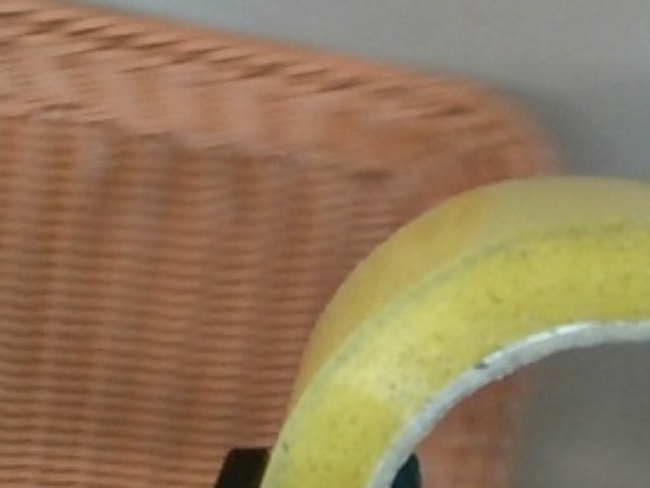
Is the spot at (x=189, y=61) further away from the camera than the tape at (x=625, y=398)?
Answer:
no
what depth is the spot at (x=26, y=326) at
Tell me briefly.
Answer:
Depth: 34.3 centimetres.
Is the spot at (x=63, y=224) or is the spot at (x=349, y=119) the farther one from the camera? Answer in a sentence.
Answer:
The spot at (x=63, y=224) is more distant.
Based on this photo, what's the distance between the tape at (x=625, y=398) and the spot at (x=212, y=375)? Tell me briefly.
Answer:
roughly 15.5 centimetres
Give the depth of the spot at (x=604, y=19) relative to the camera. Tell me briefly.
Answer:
31.3 centimetres from the camera.
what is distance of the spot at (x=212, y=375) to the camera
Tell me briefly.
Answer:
Maybe 34.2 centimetres.
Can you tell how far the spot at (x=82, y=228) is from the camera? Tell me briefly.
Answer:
Close to 33.5 centimetres.
